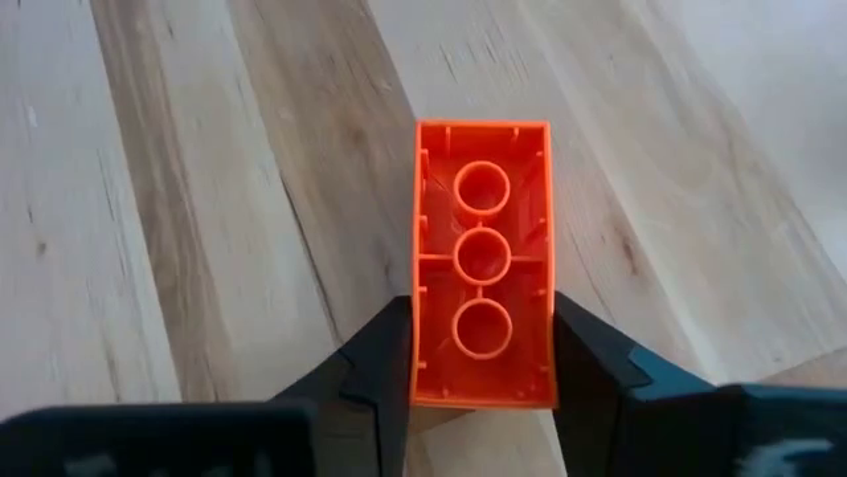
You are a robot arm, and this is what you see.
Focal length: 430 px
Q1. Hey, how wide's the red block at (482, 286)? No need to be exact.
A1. roughly 3 centimeters

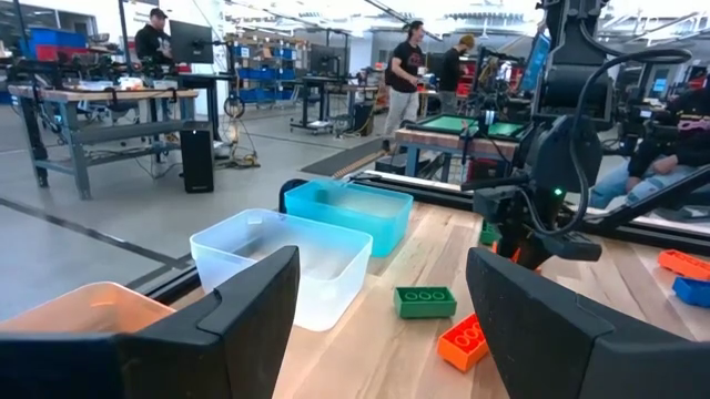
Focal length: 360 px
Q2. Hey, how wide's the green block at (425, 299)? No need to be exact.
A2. roughly 4 centimeters

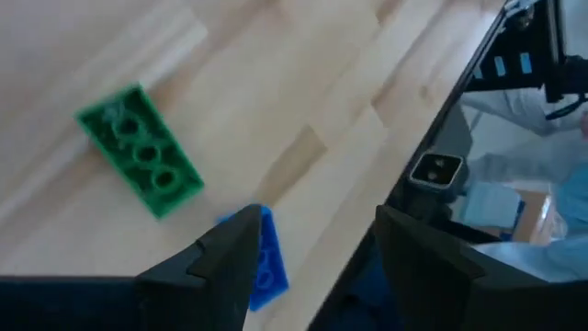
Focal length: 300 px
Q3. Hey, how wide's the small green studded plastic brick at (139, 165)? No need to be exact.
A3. roughly 3 centimeters

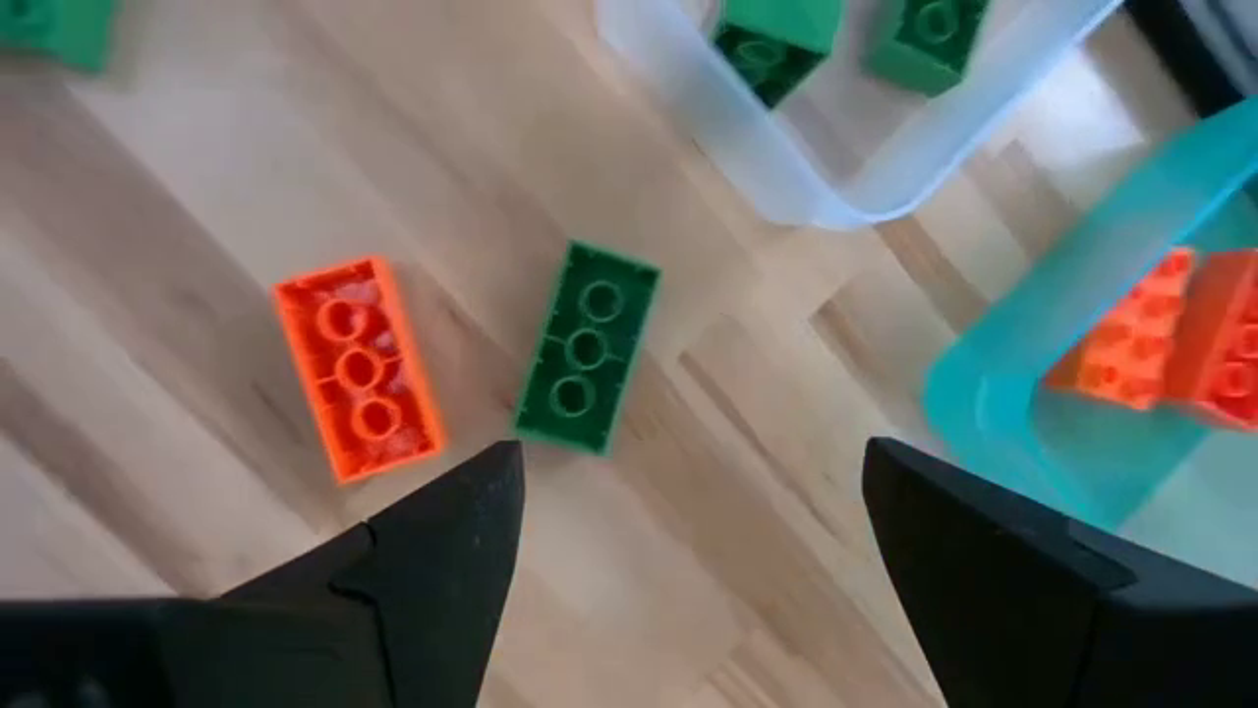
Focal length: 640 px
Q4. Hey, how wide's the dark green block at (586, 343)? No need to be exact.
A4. roughly 3 centimeters

